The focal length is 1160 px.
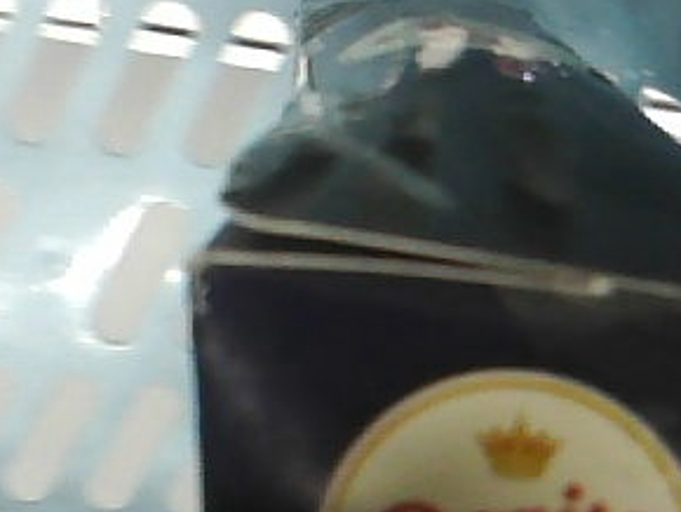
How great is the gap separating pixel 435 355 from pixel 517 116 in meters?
0.03

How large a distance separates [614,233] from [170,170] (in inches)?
6.77

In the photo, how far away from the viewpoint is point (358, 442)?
0.07 meters

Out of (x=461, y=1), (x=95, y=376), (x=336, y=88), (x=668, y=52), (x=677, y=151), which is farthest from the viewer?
(x=95, y=376)

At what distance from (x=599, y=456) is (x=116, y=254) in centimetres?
18.6

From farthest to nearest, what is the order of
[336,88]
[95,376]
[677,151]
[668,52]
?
1. [95,376]
2. [668,52]
3. [336,88]
4. [677,151]

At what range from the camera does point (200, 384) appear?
7.1 cm

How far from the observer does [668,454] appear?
67 mm

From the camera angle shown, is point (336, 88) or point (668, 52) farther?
point (668, 52)

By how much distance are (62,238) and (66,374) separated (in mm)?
30

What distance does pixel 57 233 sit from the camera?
0.796 feet

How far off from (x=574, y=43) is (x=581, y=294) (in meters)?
0.16

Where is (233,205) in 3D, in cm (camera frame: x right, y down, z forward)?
(-0.7, -0.3, 7.5)

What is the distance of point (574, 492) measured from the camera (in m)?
0.07

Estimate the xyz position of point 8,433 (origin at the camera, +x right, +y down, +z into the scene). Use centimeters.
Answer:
(-7.1, 3.8, 25.6)

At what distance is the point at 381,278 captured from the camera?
67mm

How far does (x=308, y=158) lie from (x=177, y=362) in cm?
17.4

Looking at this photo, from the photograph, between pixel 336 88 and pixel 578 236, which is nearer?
pixel 578 236

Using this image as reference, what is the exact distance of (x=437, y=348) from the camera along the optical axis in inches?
2.63

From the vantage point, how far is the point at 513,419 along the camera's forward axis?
2.63 inches

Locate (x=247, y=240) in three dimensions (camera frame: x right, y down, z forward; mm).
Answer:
(-5, -1, 69)

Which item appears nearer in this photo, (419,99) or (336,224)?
(336,224)

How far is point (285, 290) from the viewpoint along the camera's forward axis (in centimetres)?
6.8
